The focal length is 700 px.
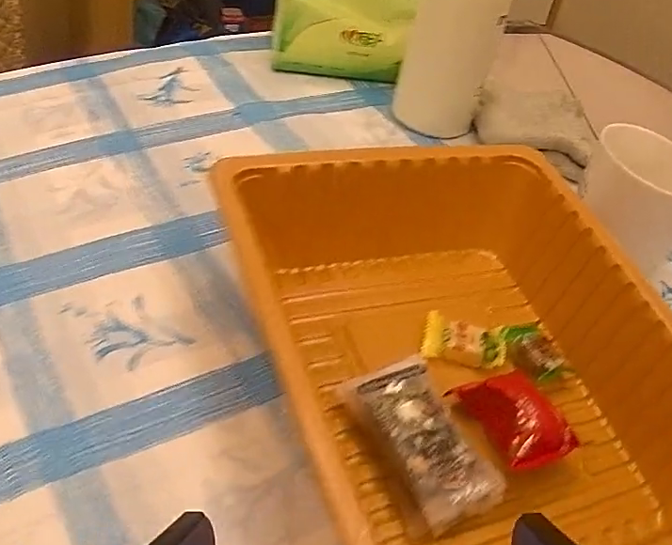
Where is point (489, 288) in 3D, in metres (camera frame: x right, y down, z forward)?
(0.095, 0.009, 0.429)

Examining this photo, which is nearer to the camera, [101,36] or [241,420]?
[241,420]

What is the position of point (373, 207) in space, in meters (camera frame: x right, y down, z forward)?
(0.021, -0.038, 0.409)

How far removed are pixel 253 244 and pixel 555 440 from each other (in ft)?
0.562

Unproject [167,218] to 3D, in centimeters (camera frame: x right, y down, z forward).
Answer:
(-10.5, -3.5, 42.9)

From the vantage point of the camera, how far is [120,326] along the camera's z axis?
361 mm

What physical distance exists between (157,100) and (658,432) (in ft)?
1.406

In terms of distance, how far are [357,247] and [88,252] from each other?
0.522 ft

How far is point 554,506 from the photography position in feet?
1.050

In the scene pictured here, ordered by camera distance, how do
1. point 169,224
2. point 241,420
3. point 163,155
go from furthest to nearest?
point 163,155
point 169,224
point 241,420

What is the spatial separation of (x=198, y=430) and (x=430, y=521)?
117 mm

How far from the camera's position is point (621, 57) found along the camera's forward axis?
1269mm

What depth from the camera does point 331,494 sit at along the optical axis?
239 mm

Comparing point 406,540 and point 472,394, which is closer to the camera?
point 406,540

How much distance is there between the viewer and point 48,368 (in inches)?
13.09

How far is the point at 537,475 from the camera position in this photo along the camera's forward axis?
0.332 meters

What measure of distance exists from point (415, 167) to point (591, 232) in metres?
0.109

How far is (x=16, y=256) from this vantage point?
38.4 cm

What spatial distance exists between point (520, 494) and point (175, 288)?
21.7 centimetres

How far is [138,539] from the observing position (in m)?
0.276

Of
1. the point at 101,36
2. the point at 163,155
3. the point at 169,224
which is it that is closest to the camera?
the point at 169,224

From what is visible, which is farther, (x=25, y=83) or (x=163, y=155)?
(x=25, y=83)

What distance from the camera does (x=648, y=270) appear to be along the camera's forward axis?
0.457 m
